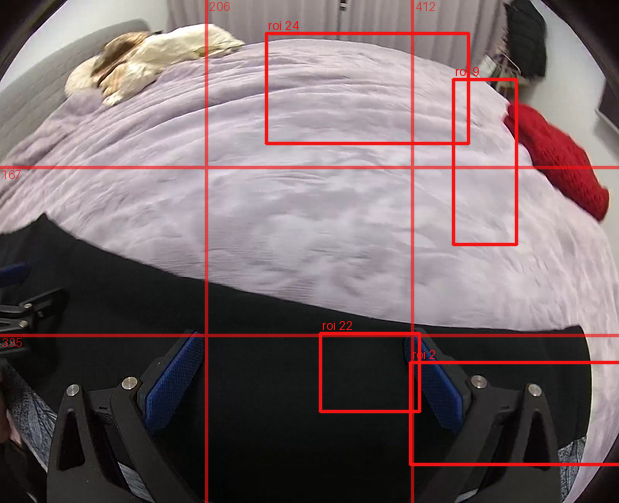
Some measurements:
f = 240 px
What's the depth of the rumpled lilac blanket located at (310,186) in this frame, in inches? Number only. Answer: 6.7
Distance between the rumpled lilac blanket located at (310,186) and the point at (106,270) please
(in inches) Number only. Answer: 6.5
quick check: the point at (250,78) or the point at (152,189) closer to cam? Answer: point at (152,189)
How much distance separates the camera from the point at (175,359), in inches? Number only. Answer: 3.2
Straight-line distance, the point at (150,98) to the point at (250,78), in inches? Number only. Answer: 10.5
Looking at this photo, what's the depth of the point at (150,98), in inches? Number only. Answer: 14.2
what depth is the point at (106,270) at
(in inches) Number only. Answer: 5.1
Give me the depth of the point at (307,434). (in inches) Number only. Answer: 3.3
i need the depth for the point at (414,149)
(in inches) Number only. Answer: 8.1
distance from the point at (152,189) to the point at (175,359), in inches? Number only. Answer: 6.7
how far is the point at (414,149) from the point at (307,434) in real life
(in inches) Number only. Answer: 10.0
